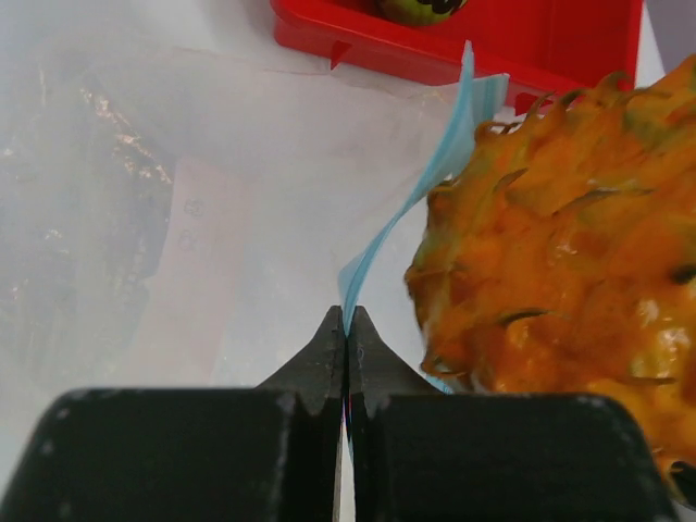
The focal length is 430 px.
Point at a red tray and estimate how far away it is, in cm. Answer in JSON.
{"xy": [557, 46], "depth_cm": 38.1}
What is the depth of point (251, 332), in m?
0.30
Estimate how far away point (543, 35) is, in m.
0.39
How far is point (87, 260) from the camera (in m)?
0.26
